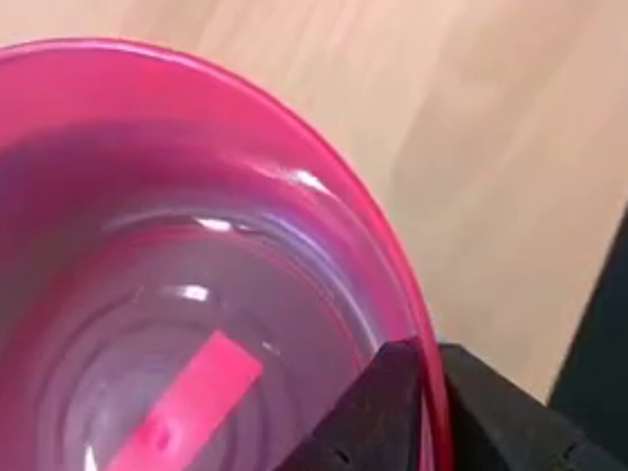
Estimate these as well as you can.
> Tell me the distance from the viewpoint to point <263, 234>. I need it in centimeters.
14.7 centimeters
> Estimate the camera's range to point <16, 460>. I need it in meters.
0.155 meters
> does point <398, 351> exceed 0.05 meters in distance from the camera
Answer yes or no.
Yes
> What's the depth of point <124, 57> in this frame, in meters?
0.123 meters
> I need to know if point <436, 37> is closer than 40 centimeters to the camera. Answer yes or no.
Yes
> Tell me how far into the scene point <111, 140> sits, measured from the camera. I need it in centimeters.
13.9 centimeters
